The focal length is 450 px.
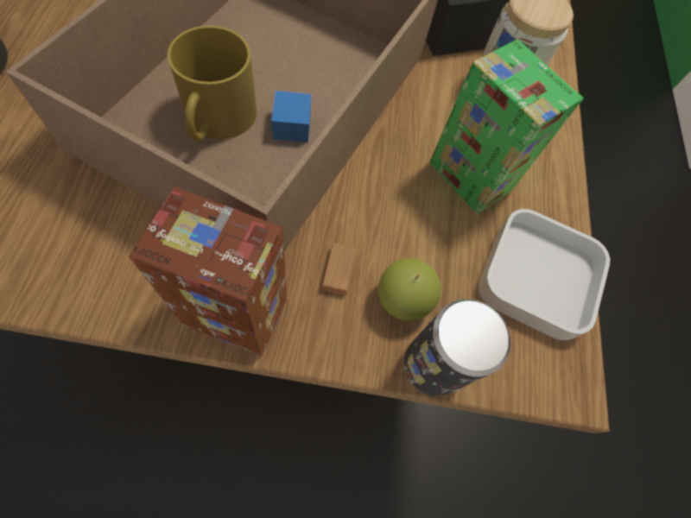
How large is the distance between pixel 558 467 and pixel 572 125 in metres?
0.816

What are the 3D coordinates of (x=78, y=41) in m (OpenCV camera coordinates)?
(-0.289, -0.236, 0.489)

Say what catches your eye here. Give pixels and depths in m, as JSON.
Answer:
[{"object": "tray", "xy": [545, 274], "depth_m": 0.540}, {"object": "box", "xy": [216, 268], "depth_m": 0.324}, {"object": "block", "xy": [291, 116], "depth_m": 0.557}, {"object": "mug", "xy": [216, 99], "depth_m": 0.515}]

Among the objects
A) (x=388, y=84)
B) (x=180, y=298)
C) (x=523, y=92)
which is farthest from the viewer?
(x=388, y=84)

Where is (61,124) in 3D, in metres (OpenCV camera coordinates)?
(-0.302, -0.143, 0.482)

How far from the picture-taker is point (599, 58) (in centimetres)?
168.1

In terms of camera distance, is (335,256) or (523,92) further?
(335,256)

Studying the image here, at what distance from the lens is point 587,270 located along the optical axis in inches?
21.56

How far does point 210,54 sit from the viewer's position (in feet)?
1.844

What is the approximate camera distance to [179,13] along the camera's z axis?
23.78 inches

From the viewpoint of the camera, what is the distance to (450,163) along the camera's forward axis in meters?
0.560

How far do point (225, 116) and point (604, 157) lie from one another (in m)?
1.372

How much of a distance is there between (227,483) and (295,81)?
835mm

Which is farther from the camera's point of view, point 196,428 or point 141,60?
point 196,428

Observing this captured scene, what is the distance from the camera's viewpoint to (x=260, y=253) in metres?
0.332

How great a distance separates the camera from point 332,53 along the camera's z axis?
25.91 inches

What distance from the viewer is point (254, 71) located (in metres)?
0.629

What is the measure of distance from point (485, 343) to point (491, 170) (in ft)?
0.722
